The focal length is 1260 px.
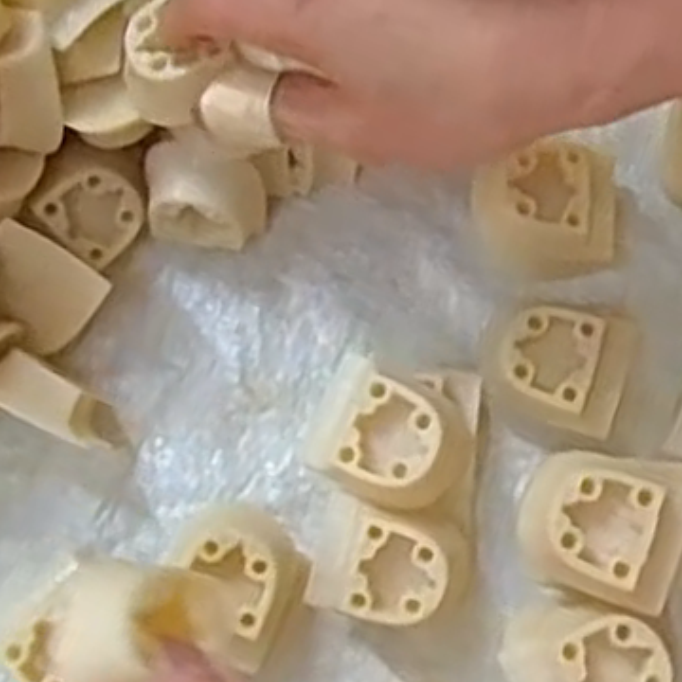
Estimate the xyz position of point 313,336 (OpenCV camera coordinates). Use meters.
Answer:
(-0.009, -0.002, 0.427)

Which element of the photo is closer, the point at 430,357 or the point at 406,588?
the point at 406,588

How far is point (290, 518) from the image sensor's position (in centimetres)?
41.5

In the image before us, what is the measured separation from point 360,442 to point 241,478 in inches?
2.24

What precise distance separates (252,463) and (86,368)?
65 mm

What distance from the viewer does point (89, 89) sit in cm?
38.7

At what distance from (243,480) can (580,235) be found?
0.135 m

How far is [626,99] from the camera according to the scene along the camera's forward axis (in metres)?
0.303

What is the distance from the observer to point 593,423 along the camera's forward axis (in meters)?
0.399

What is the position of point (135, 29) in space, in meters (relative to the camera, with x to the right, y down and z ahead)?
(-0.061, -0.092, 0.373)

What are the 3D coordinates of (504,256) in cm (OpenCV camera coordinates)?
(5.4, -2.8, 41.9)

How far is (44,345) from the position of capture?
16.18 inches

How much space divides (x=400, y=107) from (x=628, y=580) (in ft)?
0.475

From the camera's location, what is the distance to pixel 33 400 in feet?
1.262

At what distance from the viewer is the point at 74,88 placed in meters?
0.387

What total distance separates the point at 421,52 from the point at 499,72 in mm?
20

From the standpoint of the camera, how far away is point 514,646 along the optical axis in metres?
0.370

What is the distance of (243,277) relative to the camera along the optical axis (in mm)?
432

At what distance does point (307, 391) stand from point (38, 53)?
138 millimetres
